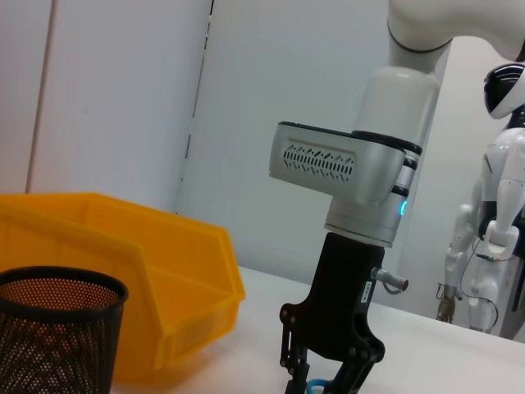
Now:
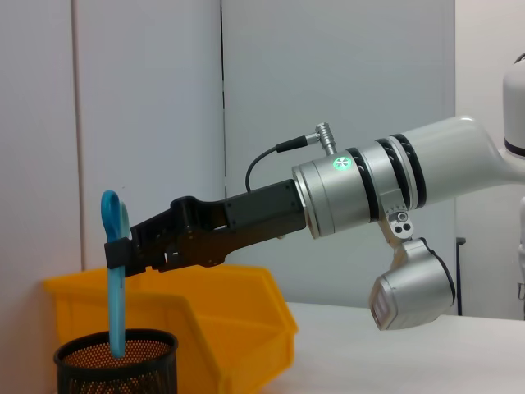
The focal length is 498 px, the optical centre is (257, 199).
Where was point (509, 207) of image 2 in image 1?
[448, 211]
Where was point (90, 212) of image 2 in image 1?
[45, 132]
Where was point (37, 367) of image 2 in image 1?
out of view
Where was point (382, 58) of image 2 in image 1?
[378, 39]
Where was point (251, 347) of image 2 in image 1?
[193, 306]
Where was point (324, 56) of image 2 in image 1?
[320, 22]
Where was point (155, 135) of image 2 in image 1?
[129, 64]
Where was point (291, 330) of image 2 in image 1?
[238, 296]
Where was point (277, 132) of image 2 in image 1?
[255, 91]
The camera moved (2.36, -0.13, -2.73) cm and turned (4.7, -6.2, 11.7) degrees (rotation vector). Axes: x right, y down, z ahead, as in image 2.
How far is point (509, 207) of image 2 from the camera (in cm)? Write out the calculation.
In image 1: (448, 211)
Lens distortion: small
With the camera's turn undone = (448, 211) rotated by (-4.7, 6.2, -11.7) degrees = (516, 207)
Parallax in x = 516 - 509 = 7 px, too small to triangulate
Depth by eye ~ 235.9 cm
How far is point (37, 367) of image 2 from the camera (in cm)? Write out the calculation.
In image 1: out of view, so can't triangulate
Depth by eye ~ 50.9 cm
